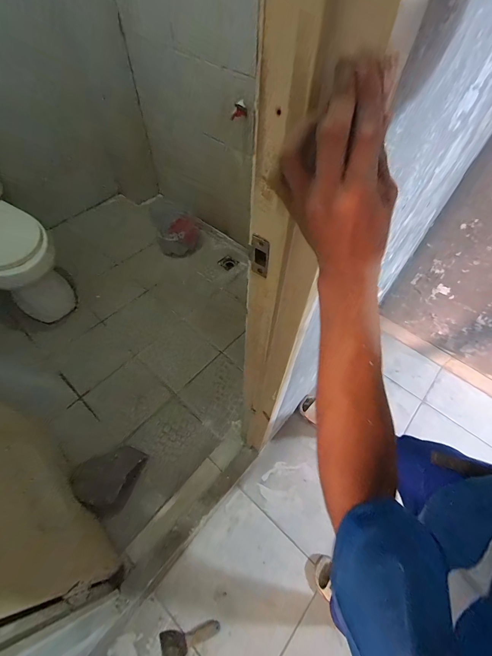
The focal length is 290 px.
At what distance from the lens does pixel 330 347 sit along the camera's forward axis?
282 millimetres

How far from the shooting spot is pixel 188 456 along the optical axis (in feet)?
4.012

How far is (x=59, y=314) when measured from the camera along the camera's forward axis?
1590mm

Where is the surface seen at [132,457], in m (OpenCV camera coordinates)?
(-0.469, 0.537, 1.209)

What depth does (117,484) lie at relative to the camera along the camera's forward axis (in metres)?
1.152

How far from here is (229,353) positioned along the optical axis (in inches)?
58.69

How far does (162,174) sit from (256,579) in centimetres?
233.5

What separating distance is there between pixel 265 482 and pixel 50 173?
214.1 centimetres

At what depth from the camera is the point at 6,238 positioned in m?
1.590

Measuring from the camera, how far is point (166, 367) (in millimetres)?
1448

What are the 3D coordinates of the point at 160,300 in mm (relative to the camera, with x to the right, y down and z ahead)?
(-488, -155, 1672)

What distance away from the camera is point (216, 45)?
1.691 metres

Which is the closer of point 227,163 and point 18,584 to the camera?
point 18,584

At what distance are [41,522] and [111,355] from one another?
2.495 ft

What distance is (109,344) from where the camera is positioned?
1.512 meters

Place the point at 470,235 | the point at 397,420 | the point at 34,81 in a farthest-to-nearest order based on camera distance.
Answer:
the point at 34,81 > the point at 397,420 > the point at 470,235

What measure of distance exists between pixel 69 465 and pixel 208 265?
123.1 centimetres

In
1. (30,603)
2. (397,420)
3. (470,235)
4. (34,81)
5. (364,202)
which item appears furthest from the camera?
(34,81)

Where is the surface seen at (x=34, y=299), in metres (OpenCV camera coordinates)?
(-1.138, -0.152, 1.574)

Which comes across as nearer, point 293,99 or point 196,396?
point 293,99

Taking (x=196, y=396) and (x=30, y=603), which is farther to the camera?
(x=196, y=396)

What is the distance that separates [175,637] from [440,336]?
151.9 centimetres

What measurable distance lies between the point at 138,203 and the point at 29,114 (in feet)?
2.328
